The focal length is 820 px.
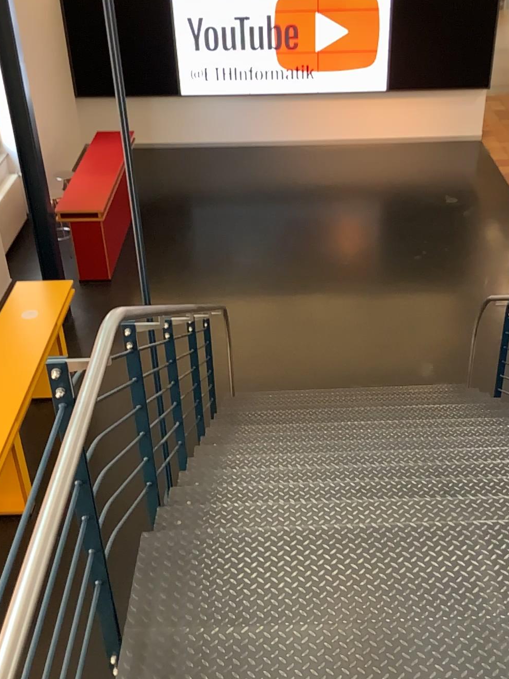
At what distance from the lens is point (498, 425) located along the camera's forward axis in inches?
190

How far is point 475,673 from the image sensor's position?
237 centimetres

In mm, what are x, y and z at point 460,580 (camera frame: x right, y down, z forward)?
(658, 770, 2648)

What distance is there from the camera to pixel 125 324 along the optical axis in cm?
290

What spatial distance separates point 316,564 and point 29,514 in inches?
51.4

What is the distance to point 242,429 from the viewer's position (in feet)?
15.1

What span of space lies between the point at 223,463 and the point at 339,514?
90 centimetres

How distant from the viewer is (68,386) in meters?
1.92

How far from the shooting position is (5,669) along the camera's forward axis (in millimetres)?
1368

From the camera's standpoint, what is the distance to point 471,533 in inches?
113

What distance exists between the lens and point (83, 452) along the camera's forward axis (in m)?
2.44

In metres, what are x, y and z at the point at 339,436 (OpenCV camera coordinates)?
(0.46, 0.52, 4.42)

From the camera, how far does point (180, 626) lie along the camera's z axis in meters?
2.55

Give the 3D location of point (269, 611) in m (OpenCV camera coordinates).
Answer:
(0.05, 0.83, 2.58)
